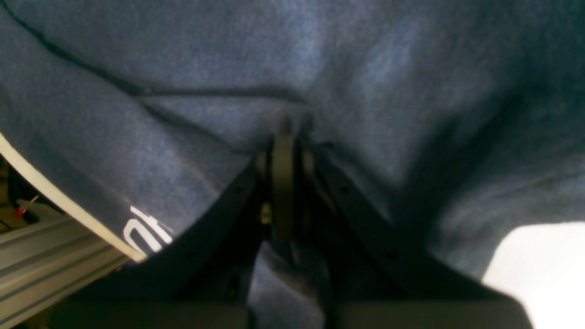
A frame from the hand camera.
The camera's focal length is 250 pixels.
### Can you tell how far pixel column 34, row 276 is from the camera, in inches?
8.7 inches

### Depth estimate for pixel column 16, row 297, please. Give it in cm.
21.2 centimetres

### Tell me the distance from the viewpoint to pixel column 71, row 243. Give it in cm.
25.2 centimetres

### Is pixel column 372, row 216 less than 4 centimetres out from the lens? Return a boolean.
False

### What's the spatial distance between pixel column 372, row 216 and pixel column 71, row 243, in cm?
31.4 centimetres

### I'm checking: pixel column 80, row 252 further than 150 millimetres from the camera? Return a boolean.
True

